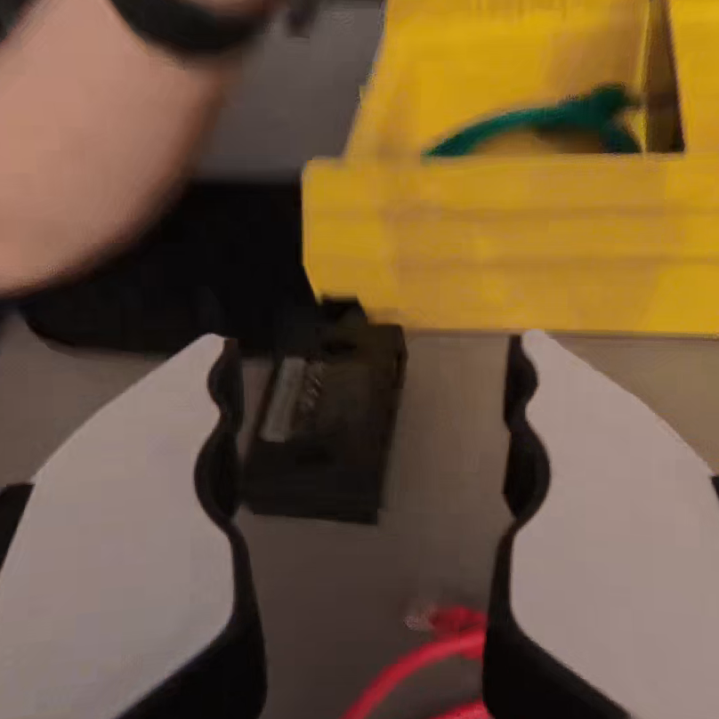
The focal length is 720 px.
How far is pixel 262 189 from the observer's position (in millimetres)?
406

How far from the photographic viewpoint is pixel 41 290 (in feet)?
1.25

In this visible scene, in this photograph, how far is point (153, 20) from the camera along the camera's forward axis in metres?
0.24

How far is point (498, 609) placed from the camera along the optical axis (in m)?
0.07

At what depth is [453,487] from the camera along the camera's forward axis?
0.28 metres

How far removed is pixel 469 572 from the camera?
0.26 m

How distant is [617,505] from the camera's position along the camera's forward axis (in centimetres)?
8.7

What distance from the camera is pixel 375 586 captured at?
0.26 m

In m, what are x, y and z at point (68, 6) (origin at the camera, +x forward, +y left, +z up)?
(0.263, 0.103, 0.125)

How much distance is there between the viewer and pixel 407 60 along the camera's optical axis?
423 millimetres
